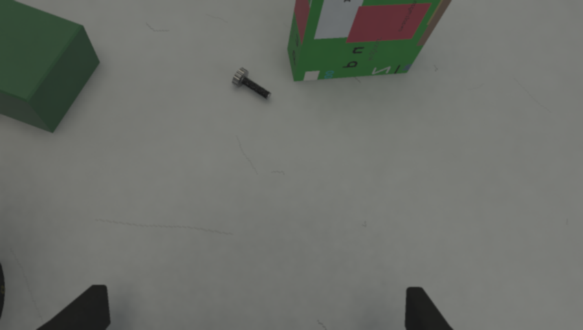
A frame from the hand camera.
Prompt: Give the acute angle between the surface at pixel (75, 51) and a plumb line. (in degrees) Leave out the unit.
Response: 0

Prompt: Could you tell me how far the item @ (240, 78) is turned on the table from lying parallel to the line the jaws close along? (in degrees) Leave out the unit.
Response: 33

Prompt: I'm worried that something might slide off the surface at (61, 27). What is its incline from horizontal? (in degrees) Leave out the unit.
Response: 0

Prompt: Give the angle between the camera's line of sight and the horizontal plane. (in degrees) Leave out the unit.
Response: 66

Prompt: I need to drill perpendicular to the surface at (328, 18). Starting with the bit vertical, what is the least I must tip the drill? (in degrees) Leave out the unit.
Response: 90

